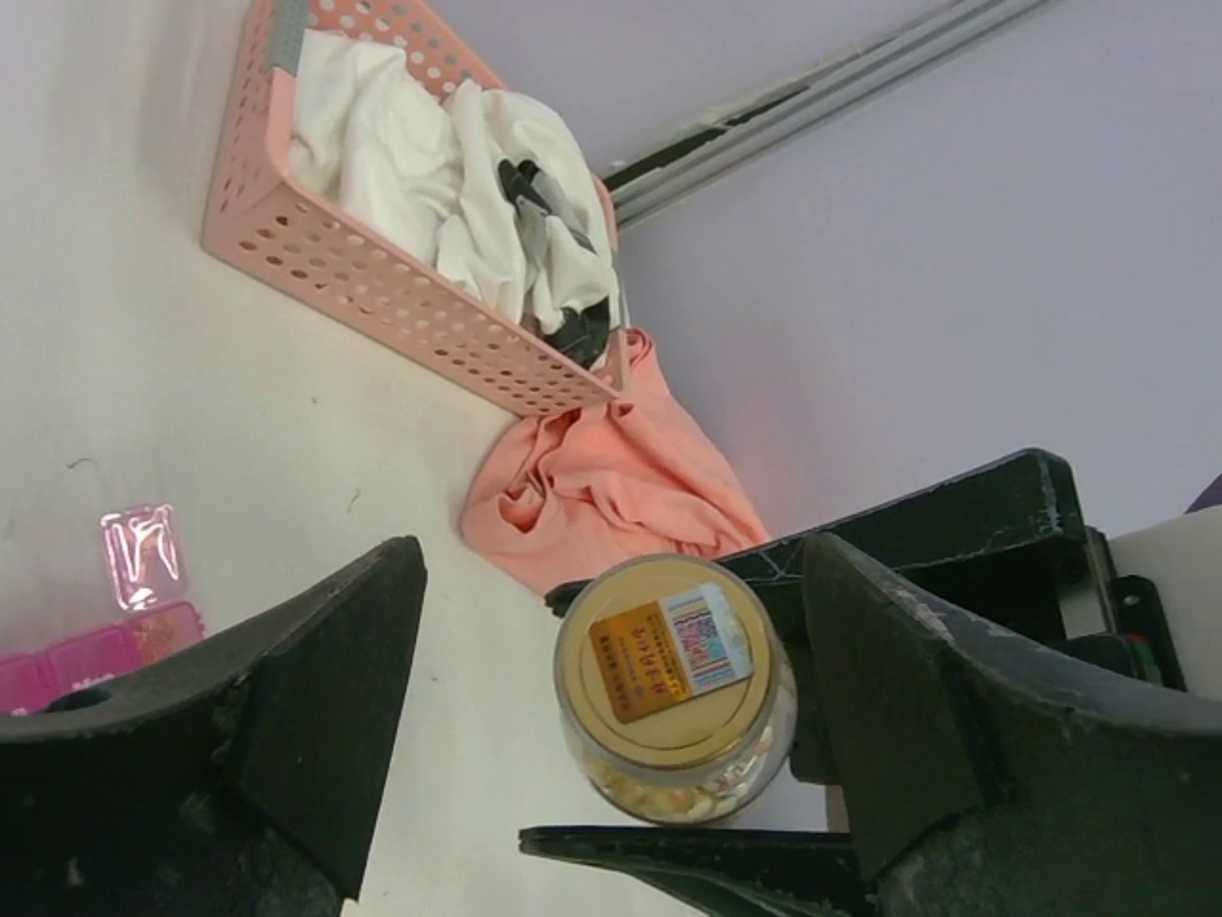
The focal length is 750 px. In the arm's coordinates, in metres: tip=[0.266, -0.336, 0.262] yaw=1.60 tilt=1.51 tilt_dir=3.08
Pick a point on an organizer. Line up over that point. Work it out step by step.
Organizer: at (270, 228)
Spot straight below the gripper: (19, 728)
Error right in the image ≈ -0.001 m
Error up in the image ≈ 0.231 m
Image right, in the arm's axes = (cos(yaw), sin(yaw)) = (cos(1.60), sin(1.60)) = (-0.029, 1.000)
Image up, in the arm's axes = (-sin(yaw), cos(yaw)) = (-1.000, -0.029)
Move = error right · image right + error up · image up = -0.001 · (-0.029, 1.000) + 0.231 · (-1.000, -0.029) = (-0.231, -0.008) m
Target = tip + move = (0.266, -0.336) + (-0.231, -0.008) = (0.035, -0.344) m
Distance to move = √((-0.231)² + (-0.008)²) = 0.231 m
Lined up before the move (within 0.02 m)? 0.231 ≥ 0.02, so no
